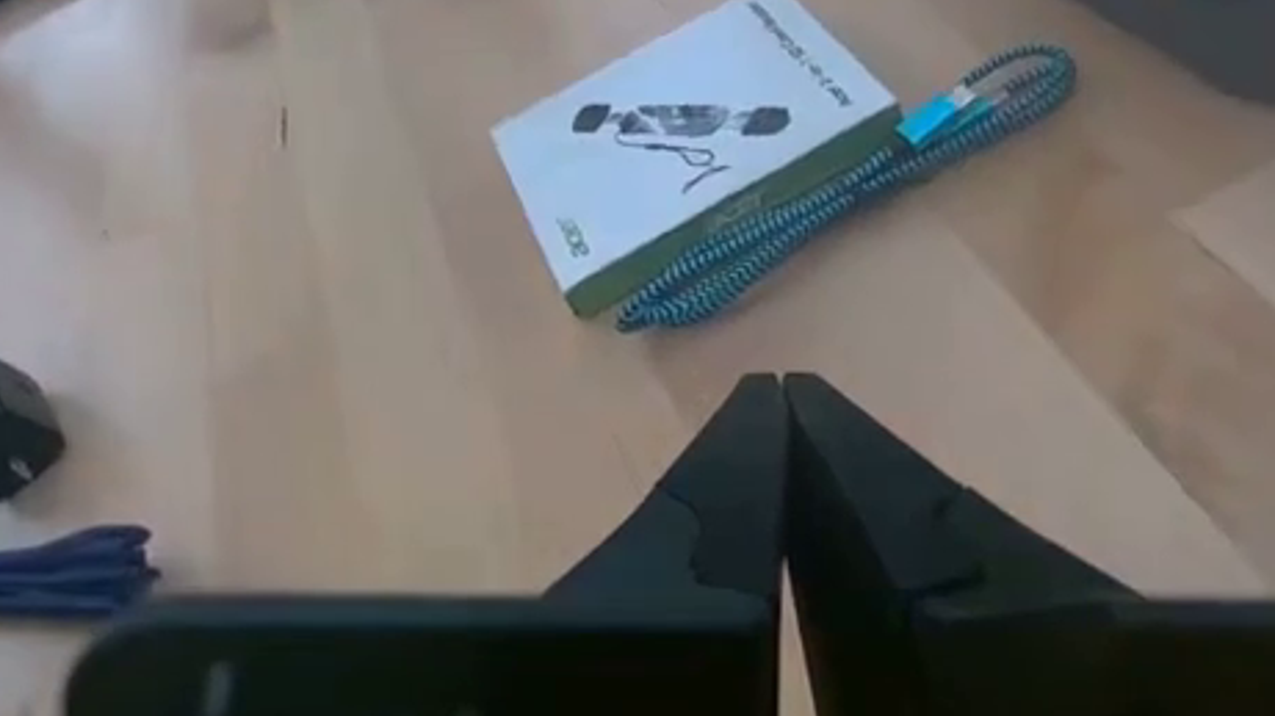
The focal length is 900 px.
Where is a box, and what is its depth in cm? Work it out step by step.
Position in the image: (717, 123)
Endpoints: (532, 227), (850, 53)
Apparent size = sqrt((850 - 532)^2 + (227 - 53)^2) = 362 px
Physical size ≈ 11.6 cm
Distance from the camera = focal length * physical size / apparent size = 900 * 11.6 / 362 = 28.8 cm
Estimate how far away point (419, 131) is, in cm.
36.0
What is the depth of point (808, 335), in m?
0.25
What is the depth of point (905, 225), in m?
0.27
